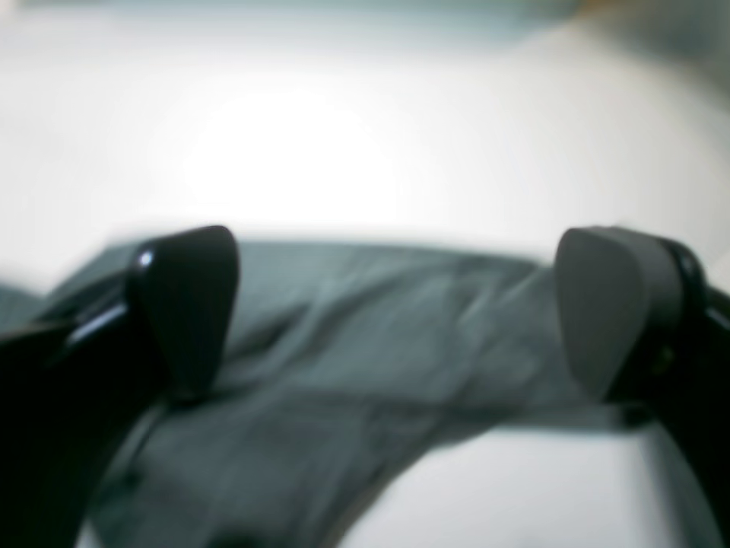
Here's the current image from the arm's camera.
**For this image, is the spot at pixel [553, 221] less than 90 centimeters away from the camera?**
Yep.

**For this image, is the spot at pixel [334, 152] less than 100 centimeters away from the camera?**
Yep.

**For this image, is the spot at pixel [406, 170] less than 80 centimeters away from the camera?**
Yep.

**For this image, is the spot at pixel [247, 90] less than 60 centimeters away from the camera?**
Yep.

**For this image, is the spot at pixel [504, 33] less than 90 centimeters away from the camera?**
Yep.

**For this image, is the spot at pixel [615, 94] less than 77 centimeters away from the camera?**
Yep.

